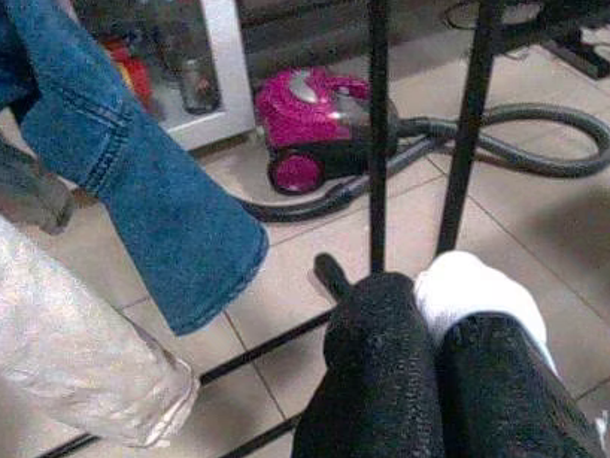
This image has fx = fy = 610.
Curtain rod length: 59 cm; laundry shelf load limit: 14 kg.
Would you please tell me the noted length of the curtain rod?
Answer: 59 cm
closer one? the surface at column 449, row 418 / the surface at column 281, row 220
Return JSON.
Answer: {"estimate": "surface at column 449, row 418"}
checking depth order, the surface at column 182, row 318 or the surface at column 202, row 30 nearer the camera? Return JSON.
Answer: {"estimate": "surface at column 182, row 318"}
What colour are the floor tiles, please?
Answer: Beige
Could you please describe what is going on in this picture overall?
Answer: Several garments, including a blue denim piece and a cream one, hang on the left above a tiled floor. Behind some thin black bars there is a vacuum cleaner with a long hose, next to a white-framed cabinet. The gripper at the bottom has a black covering, with a white covering on part of it.
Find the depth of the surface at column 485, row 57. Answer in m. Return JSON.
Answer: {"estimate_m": 0.673}
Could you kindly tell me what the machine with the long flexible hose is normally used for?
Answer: Cleaning floors by suction
